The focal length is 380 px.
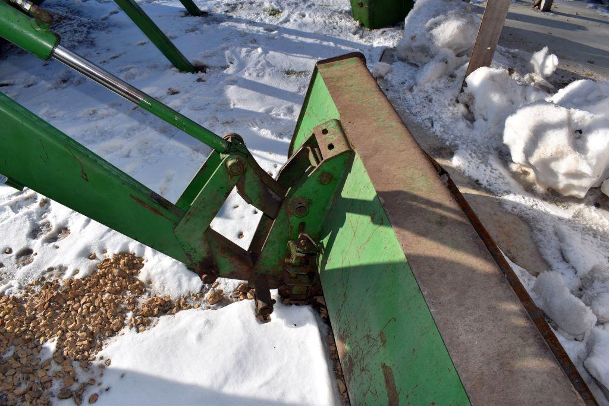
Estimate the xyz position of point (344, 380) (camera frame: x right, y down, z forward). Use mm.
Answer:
(213, 957, 2055)

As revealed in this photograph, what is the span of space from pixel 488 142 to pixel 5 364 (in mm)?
3937

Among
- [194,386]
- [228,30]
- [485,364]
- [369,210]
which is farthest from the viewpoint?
[228,30]

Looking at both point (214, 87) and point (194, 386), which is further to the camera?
point (214, 87)

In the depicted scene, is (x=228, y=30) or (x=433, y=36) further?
(x=228, y=30)

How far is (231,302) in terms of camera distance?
7.82 feet

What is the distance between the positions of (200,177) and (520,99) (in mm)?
3167

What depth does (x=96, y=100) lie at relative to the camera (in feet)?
13.5

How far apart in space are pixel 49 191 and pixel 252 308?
1264 mm

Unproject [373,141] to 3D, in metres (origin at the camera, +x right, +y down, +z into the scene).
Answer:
(0.31, -0.28, 1.70)

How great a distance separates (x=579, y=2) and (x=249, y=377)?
8326 millimetres

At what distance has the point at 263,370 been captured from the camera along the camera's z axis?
2.02 meters

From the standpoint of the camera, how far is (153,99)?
4.99ft

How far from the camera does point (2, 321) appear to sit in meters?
2.27

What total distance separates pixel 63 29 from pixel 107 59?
1.29 metres

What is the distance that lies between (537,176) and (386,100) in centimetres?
188

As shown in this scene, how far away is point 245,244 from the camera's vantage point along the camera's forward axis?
272cm

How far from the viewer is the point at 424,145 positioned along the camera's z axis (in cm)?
360

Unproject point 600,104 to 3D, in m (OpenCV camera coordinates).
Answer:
(2.45, -0.81, 3.15)

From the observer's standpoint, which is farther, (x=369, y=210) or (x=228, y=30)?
(x=228, y=30)

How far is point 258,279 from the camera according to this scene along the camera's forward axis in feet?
6.64

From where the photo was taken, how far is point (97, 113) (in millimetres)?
3896

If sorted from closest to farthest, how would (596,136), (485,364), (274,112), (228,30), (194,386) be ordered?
(485,364)
(194,386)
(596,136)
(274,112)
(228,30)
